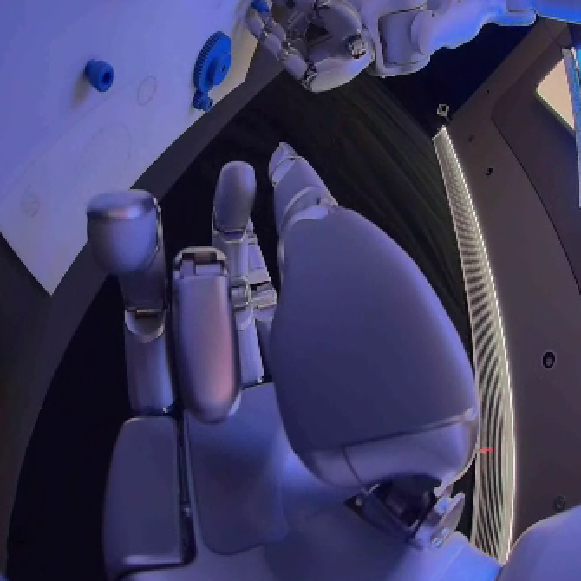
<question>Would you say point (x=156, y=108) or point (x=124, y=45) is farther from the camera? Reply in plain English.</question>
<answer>point (x=156, y=108)</answer>
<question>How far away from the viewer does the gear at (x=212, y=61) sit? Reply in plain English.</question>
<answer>19.7 centimetres, roughly.</answer>
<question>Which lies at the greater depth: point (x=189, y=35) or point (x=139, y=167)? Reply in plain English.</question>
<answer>Point (x=139, y=167), I'd say.</answer>
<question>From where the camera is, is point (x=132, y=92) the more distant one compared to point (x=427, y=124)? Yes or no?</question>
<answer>no</answer>
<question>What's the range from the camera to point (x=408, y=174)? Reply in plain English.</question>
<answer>157.2 centimetres or so.</answer>
